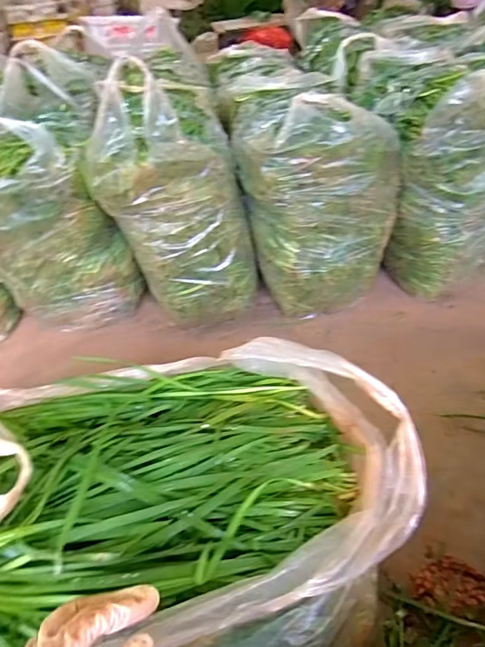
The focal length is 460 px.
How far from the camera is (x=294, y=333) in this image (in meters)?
1.203

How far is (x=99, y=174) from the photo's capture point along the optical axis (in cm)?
95.4

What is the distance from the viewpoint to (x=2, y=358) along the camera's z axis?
1233 mm

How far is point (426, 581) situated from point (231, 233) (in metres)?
0.788

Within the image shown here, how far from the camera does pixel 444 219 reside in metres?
1.069

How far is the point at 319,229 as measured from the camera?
1.074 m

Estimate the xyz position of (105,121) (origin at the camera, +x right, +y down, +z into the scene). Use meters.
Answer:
(-0.273, -0.401, 0.913)

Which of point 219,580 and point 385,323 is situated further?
point 385,323

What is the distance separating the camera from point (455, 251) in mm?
1108

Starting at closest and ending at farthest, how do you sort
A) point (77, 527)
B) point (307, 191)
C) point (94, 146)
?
point (77, 527) → point (94, 146) → point (307, 191)

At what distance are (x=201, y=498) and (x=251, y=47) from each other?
1639 millimetres

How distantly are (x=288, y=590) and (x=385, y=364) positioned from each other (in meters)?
0.793

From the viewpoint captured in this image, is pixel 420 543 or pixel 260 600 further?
pixel 420 543

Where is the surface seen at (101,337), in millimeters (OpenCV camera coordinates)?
(-389, 39, 1266)

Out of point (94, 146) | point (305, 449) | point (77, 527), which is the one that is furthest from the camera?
point (94, 146)

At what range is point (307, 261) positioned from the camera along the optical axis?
1106 mm

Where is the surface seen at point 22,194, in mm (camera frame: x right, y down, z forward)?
(-482, -283, 1005)

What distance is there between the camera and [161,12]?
1.602 metres

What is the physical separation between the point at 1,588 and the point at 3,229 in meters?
0.868

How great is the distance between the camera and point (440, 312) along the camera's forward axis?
1.198 metres

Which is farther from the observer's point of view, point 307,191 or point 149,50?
point 149,50

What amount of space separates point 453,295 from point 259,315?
0.515 m

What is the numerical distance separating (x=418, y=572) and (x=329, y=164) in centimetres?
80.0
